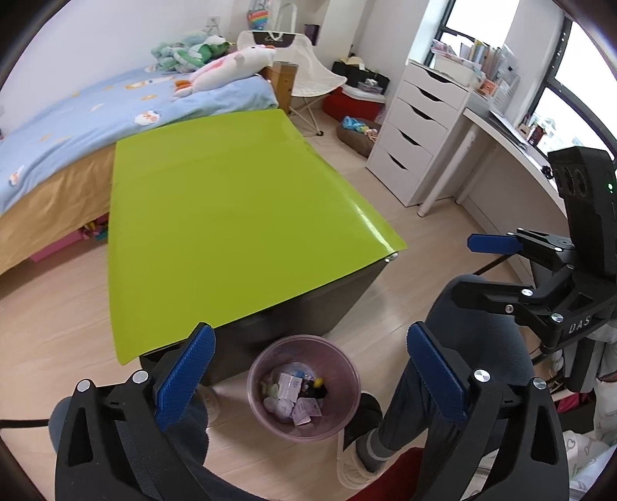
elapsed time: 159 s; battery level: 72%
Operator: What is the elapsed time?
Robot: 159 s
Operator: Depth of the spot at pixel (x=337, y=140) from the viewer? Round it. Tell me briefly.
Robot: I'd estimate 141 centimeters.
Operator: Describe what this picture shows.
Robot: A wide-angle view of a bedroom shows a bright green-topped surface, a bed with plush toys, a white drawer unit by a desk, and a small bin of trash on the floor, with black and blue grippers in the foreground.
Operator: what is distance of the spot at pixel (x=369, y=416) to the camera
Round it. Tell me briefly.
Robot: 48 centimeters.
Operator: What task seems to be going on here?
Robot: Tidying up a bedroom, possibly handling trash
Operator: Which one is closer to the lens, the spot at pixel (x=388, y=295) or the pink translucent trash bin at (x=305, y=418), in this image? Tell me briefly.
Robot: The pink translucent trash bin at (x=305, y=418) is nearer the lens.
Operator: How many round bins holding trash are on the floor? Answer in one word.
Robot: One
